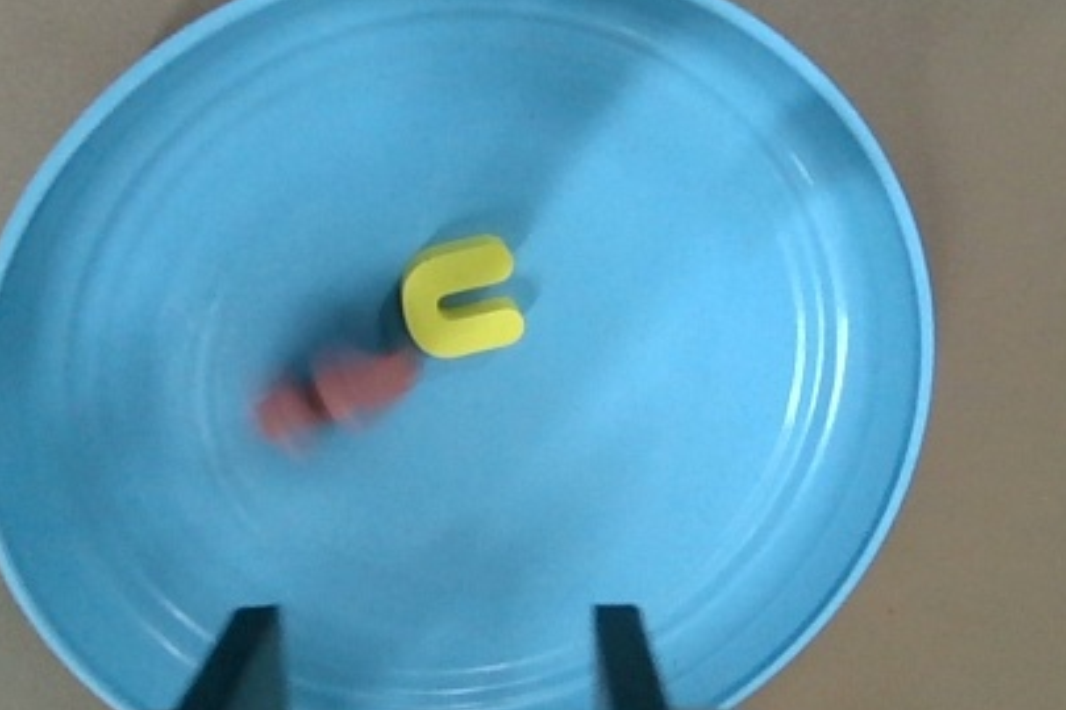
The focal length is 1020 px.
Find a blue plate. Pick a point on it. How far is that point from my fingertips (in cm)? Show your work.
Where the fingertips would meet: at (439, 650), depth ≈ 16.4 cm
Blue plate: at (690, 448), depth ≈ 24.0 cm
Ahead = object depth - fingertip depth = 24.0 - 16.4 = 7.6 cm
Right of the fingertips ≈ 5.4 cm
Down from the fingertips ≈ -2.0 cm
Distance = √(ahead² + right² + down²) = √(7.6² + 5.4² + (-2.0)²) = 9.5 cm
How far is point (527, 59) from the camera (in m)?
0.200
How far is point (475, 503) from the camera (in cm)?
23.8
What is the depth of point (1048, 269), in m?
0.243
